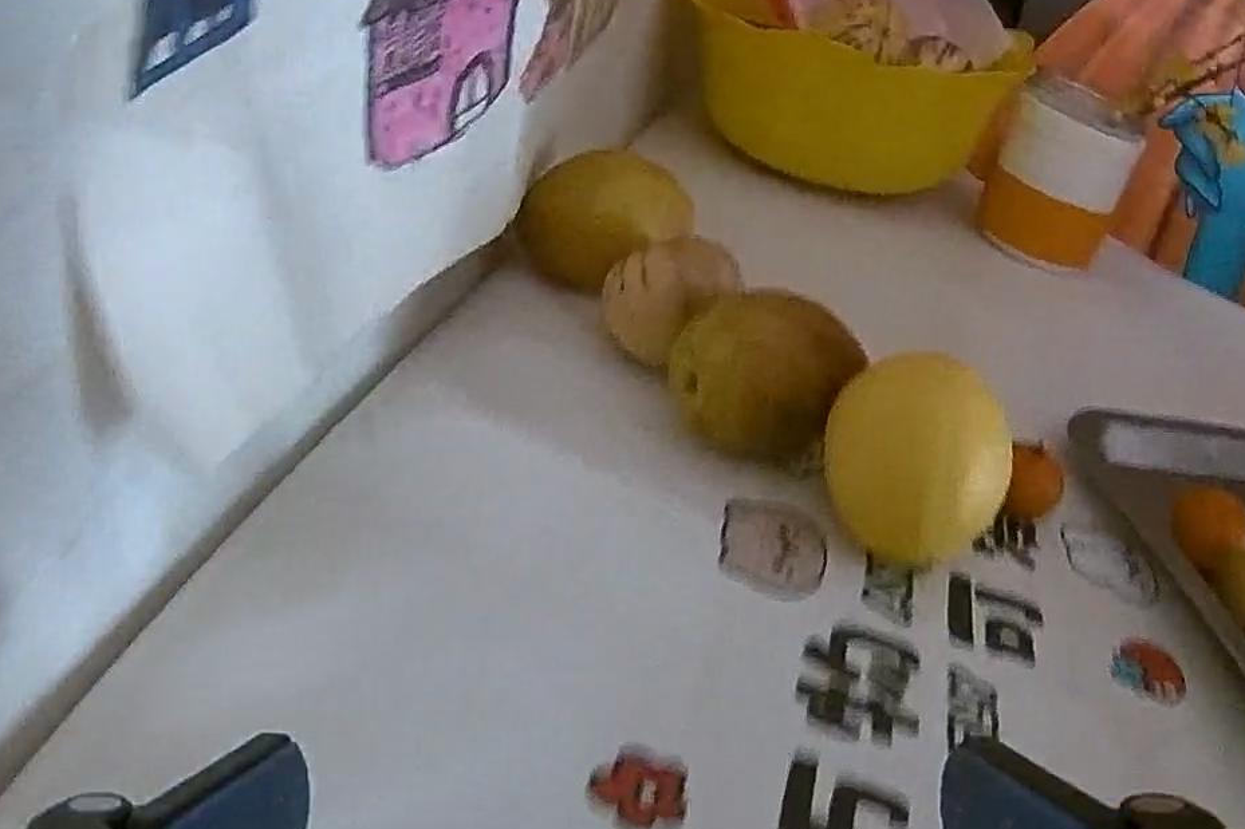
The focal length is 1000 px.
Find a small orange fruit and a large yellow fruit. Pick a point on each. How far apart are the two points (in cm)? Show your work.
Small orange fruit: at (1216, 525), depth ≈ 31.2 cm
Large yellow fruit: at (918, 441), depth ≈ 26.3 cm
Gap across the image ≈ 13.5 cm
Depth gap = 31.2 - 26.3 = 4.9 cm
Distance = √(gap across the image² + depth gap²) = √(13.5² + 4.9²) = 14.4 cm
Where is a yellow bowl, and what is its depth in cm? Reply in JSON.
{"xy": [814, 109], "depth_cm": 48.5}
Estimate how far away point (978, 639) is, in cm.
27.1
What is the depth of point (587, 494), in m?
0.284
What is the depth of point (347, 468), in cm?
27.0
